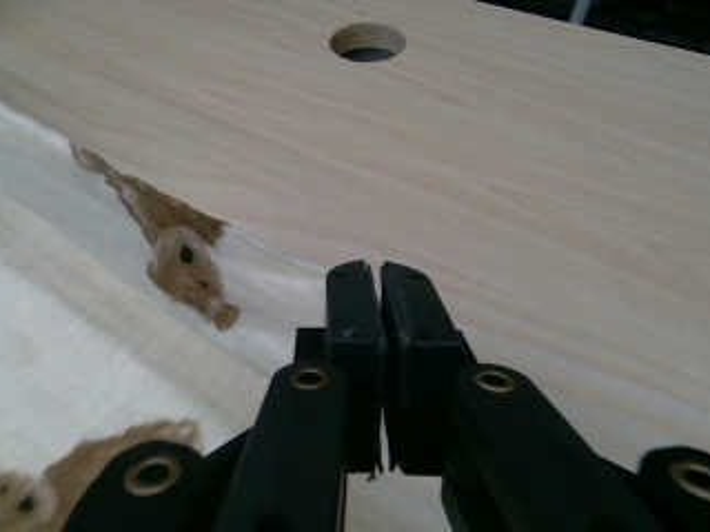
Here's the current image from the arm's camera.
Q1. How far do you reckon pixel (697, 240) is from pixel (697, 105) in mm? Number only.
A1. 101

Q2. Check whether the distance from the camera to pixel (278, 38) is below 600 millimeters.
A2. yep

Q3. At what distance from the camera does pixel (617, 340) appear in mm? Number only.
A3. 189

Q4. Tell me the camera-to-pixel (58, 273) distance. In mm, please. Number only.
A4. 206

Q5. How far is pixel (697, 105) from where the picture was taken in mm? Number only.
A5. 272

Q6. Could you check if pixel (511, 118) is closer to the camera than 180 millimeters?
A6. nope

